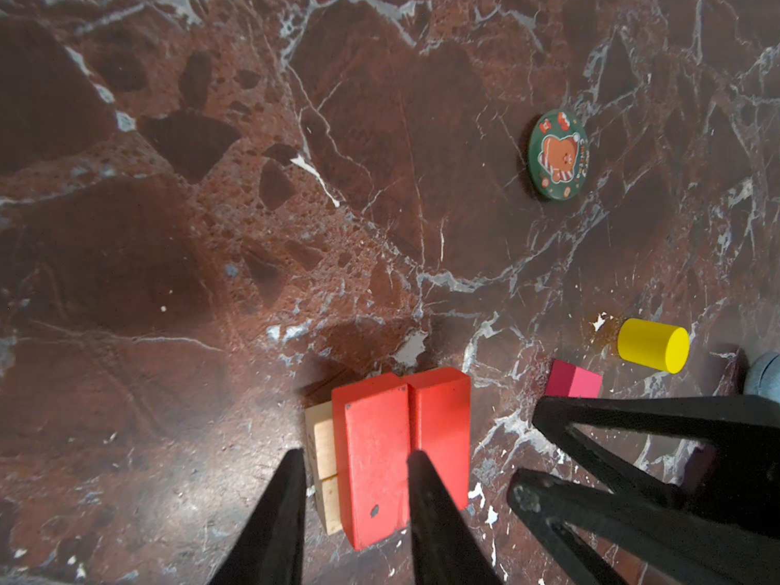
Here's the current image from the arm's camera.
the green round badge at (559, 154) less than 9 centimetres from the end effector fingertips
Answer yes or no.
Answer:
No
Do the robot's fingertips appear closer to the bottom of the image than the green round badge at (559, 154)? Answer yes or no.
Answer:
Yes
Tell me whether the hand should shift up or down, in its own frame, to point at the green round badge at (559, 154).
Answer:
Up
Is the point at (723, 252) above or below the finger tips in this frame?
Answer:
Above
